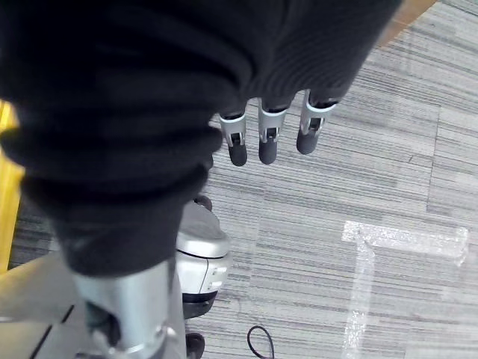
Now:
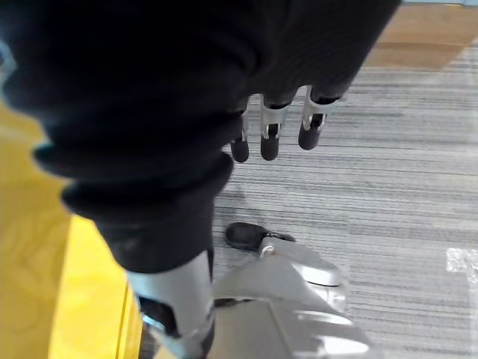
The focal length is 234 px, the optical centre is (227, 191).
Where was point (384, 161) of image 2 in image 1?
hidden
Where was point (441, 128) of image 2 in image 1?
[366, 107]
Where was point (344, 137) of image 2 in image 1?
hidden
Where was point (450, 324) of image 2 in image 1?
[336, 286]
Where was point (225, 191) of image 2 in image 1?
hidden
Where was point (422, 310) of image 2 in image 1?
[314, 272]
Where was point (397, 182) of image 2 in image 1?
[316, 155]
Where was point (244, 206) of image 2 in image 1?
hidden
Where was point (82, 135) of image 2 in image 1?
on the gripper
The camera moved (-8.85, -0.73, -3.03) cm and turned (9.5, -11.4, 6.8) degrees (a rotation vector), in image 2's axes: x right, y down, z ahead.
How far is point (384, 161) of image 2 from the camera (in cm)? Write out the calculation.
Same point in image 1: hidden, so can't triangulate
Depth by eye ≈ 59.8 cm
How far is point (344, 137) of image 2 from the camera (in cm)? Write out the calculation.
Same point in image 1: hidden, so can't triangulate
Depth by eye ≈ 61.5 cm
